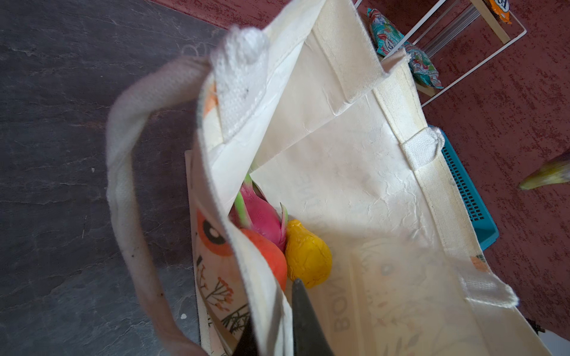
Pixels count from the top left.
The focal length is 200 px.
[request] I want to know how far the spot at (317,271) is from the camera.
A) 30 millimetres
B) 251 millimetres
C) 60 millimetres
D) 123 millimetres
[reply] B) 251 millimetres
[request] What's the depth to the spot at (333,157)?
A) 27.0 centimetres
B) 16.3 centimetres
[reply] A) 27.0 centimetres
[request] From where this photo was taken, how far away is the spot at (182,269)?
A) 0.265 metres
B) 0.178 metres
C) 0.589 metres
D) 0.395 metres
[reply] A) 0.265 metres
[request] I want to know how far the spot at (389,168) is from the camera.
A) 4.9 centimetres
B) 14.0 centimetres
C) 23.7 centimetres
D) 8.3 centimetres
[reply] C) 23.7 centimetres
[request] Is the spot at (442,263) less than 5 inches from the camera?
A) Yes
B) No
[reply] B) No
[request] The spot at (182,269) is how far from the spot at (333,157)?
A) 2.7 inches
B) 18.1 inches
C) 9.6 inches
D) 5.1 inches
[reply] C) 9.6 inches
